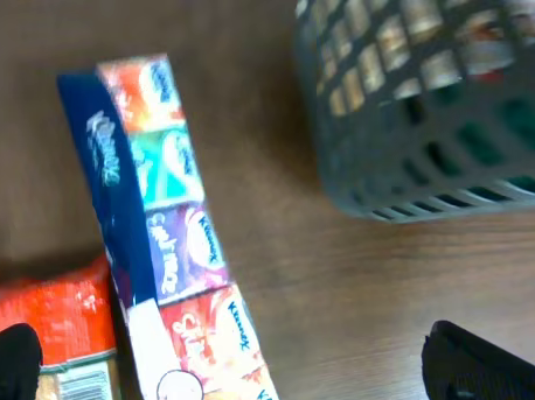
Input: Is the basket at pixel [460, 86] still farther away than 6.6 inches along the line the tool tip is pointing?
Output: No
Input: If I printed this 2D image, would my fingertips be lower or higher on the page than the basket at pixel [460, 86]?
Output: Lower
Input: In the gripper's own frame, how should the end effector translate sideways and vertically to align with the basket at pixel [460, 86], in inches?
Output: Right 3.7 inches, up 1.9 inches
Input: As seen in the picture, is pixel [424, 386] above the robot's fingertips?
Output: No
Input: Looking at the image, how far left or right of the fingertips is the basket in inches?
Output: Right 3.7 inches
